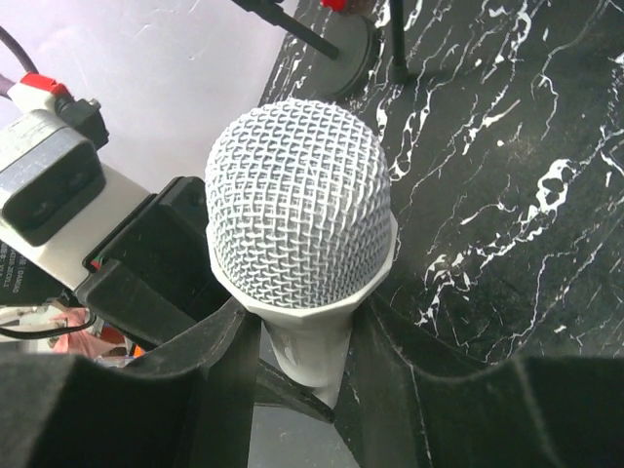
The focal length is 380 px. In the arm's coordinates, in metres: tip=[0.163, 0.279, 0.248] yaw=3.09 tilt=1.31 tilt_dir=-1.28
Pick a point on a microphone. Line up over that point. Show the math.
Microphone: pixel (302, 228)
Where the gripper would land: (547, 317)
Offset right in the picture ~ 0.058 m, ignoring height (the point only appears left of the landing spot because of the viewpoint)
Offset up in the picture ~ 0.000 m
Picture right, in the arm's axes = (cos(yaw), sin(yaw)) = (cos(3.09), sin(3.09)) = (-0.999, 0.052)
Picture up, in the arm's axes = (-sin(yaw), cos(yaw)) = (-0.052, -0.999)
Move = offset right * picture right + offset up * picture up = 0.058 * (-0.999, 0.052) + 0.000 * (-0.052, -0.999) = (-0.058, 0.003) m
Goal = tip + move = (0.163, 0.279) + (-0.058, 0.003) = (0.105, 0.282) m
Distance to move = sqrt((-0.058)**2 + 0.003**2) = 0.058 m
Lined up already (within 0.02 m)? 0.058 >= 0.02, so no
